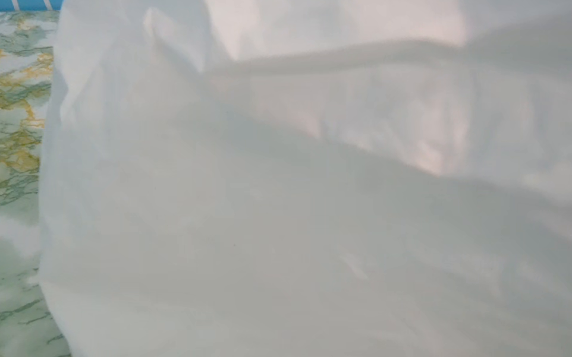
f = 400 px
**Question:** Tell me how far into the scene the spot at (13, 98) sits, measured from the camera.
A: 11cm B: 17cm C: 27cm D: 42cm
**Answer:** C

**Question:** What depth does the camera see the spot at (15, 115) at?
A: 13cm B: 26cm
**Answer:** B

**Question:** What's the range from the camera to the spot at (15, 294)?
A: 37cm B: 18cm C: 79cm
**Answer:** B

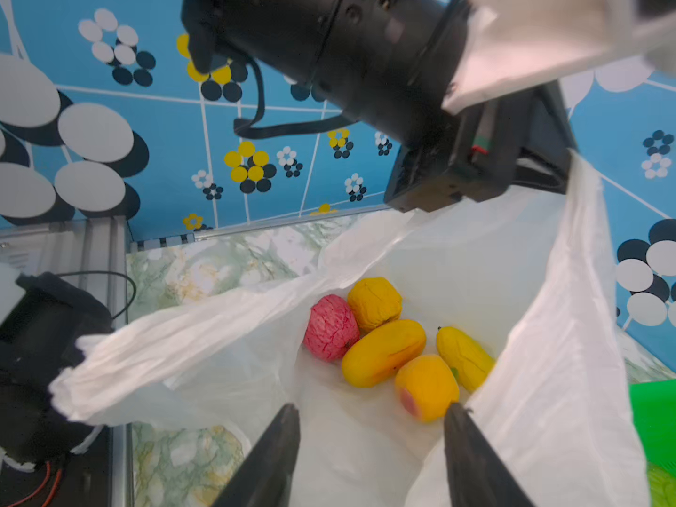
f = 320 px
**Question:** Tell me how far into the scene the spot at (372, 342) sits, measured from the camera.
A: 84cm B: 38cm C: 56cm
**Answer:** B

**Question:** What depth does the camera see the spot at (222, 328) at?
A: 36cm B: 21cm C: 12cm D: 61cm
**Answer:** C

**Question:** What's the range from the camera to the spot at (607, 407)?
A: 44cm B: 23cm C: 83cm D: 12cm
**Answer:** D

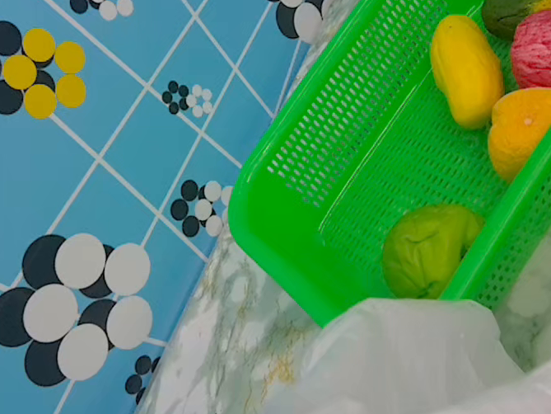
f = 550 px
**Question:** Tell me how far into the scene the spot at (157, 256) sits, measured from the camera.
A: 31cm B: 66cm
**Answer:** B

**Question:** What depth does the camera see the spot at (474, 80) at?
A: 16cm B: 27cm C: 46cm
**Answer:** C

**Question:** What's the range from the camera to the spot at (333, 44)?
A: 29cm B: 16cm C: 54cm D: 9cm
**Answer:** C

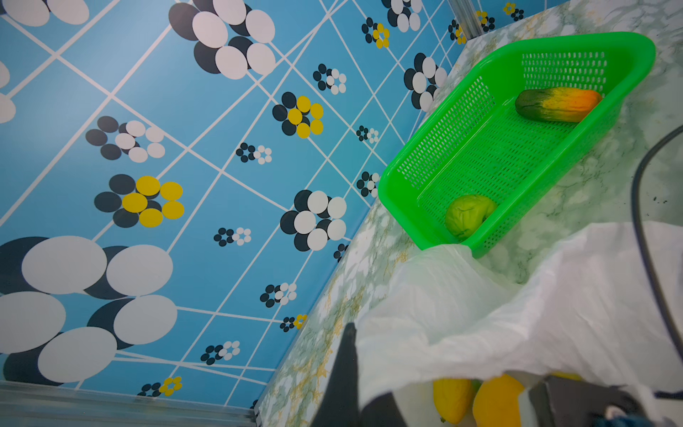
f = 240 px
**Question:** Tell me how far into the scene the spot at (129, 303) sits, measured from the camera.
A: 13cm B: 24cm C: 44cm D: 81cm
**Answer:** C

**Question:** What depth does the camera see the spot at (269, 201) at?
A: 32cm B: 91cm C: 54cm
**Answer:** C

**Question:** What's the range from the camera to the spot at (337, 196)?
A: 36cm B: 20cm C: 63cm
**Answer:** C

